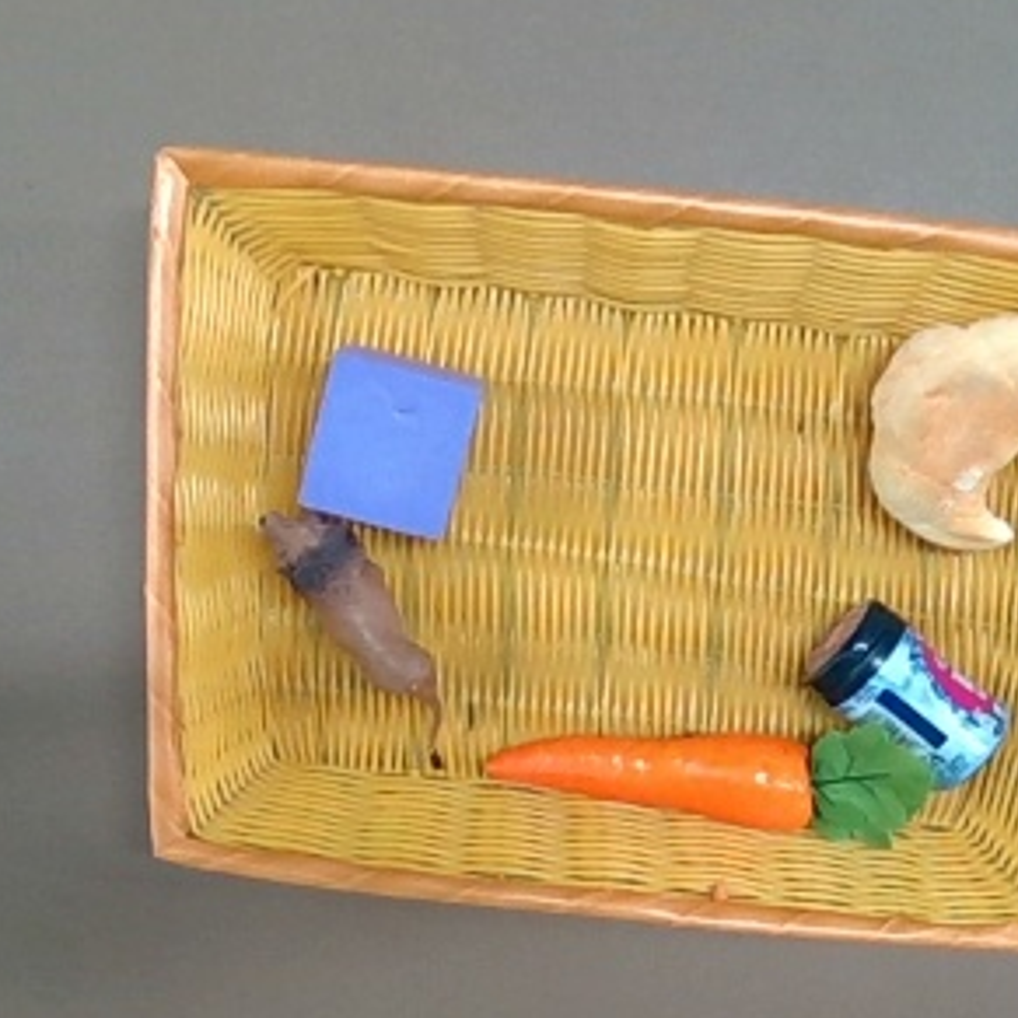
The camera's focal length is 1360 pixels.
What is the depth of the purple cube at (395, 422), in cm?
52.6
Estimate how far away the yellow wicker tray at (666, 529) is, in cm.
53.6
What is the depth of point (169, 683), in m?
0.544
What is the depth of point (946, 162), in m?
0.570
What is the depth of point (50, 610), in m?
0.608
